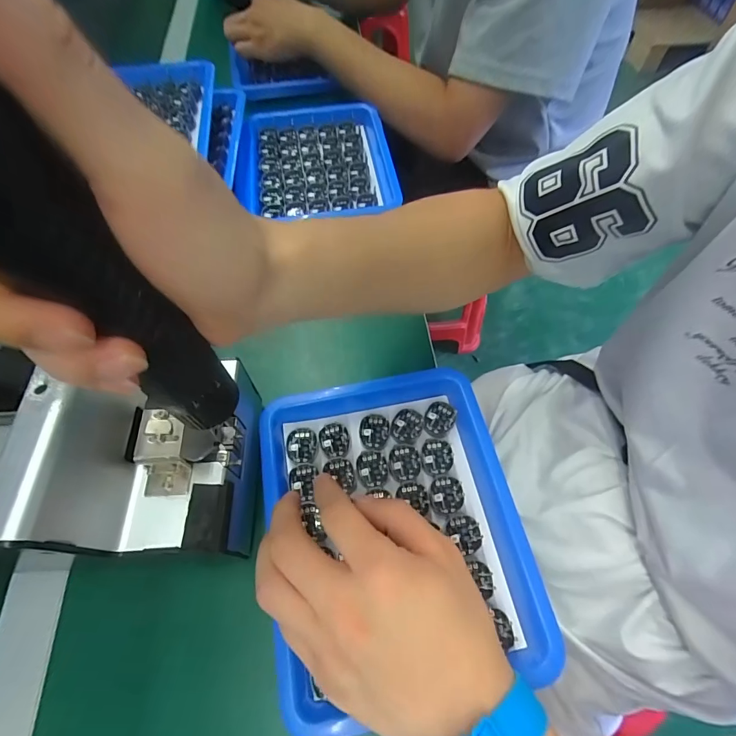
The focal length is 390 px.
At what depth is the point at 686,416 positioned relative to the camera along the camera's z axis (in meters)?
0.265

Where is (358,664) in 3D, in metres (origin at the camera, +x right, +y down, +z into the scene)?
(-0.004, 0.133, 0.176)

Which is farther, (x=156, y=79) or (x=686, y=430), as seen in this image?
(x=156, y=79)

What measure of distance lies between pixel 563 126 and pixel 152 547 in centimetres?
75.1

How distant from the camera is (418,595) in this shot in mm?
179

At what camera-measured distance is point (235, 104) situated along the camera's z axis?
514 millimetres

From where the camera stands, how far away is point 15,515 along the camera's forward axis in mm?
163

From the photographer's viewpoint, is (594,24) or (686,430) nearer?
(686,430)

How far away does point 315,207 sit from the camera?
453 millimetres

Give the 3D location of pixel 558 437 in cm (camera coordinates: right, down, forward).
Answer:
(18.7, 6.8, 38.5)

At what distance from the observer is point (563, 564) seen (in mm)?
344

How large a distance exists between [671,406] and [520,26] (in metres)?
0.425

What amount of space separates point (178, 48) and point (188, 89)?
65.7 cm

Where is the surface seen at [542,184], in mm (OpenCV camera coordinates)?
(115, -121, 259)

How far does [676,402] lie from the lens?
0.885 feet

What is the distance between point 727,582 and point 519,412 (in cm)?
21.2

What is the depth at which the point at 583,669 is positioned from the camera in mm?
342

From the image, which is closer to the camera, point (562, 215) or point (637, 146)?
point (637, 146)

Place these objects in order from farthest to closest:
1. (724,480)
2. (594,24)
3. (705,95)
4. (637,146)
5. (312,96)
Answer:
(312,96), (594,24), (724,480), (637,146), (705,95)

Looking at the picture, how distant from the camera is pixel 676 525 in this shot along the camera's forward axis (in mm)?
264

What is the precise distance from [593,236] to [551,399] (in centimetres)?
20.5

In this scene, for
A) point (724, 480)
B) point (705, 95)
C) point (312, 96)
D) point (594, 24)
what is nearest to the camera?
point (705, 95)

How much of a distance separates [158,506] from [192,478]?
0.91 inches
